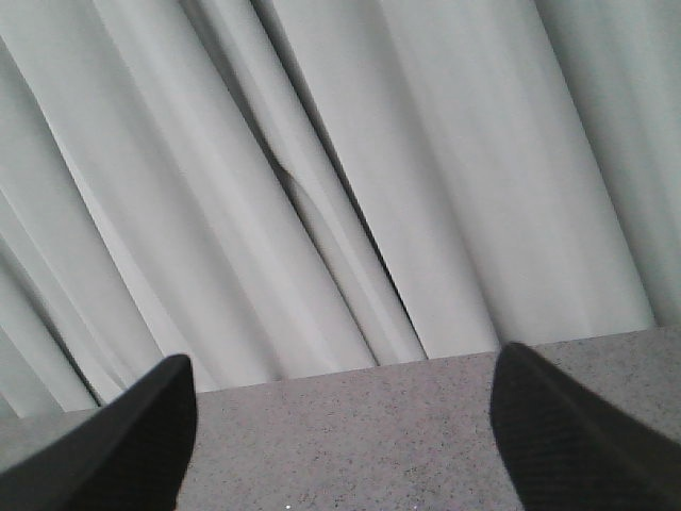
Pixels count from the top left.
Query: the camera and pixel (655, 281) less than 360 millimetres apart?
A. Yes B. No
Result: B
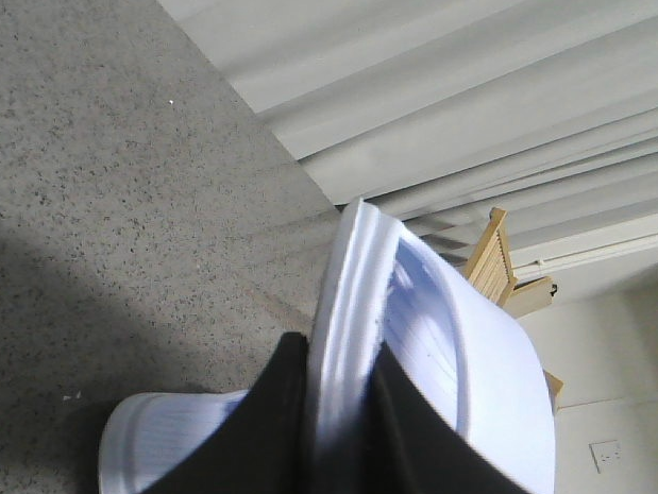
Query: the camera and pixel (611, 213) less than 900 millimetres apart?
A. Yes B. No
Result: B
